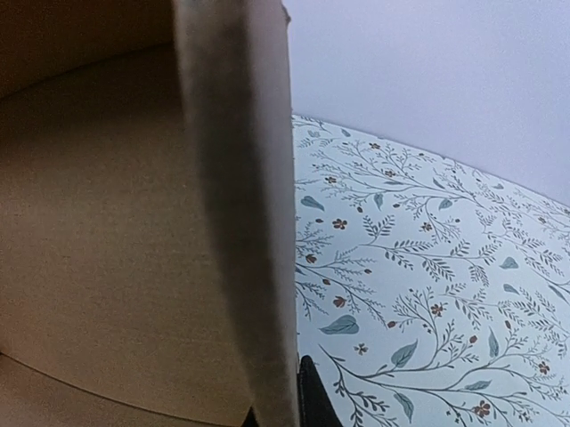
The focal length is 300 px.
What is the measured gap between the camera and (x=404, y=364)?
0.220 metres

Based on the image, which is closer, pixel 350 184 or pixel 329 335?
pixel 329 335

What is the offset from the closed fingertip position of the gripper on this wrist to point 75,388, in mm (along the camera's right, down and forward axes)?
(-150, 72, 60)

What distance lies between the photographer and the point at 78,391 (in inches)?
6.01

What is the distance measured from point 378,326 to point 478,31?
407 millimetres

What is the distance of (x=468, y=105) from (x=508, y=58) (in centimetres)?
10.1

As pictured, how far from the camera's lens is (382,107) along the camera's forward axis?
0.463m

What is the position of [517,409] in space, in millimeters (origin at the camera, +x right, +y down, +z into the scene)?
(204, 175, 173)

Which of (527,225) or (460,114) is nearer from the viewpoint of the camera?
(527,225)

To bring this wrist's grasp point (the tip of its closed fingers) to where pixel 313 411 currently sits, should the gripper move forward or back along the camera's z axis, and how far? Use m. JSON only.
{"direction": "back", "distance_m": 0.030}

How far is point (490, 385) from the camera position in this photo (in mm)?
195

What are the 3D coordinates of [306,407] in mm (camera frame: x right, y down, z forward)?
(5, 49, 65)

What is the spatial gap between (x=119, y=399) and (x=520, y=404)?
1.059 ft

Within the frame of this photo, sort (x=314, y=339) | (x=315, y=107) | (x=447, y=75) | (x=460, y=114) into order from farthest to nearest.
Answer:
(x=315, y=107), (x=460, y=114), (x=447, y=75), (x=314, y=339)

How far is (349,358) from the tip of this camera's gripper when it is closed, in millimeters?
158

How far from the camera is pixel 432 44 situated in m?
0.361

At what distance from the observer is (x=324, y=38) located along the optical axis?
434mm

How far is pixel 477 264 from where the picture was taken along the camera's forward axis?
29.5 centimetres

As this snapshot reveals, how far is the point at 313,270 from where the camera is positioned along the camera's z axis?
11.51 inches

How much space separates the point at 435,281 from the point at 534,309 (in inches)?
5.17

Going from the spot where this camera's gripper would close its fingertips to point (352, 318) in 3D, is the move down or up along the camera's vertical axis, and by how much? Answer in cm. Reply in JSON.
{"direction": "down", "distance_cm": 4.2}

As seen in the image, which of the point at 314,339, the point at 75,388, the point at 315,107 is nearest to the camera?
the point at 75,388

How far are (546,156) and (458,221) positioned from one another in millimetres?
226

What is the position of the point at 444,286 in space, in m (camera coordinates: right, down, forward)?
(0.162, 0.077, 0.275)

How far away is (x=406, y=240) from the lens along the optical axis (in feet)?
1.057

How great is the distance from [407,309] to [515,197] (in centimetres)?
30.4

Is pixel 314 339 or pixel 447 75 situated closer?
pixel 314 339
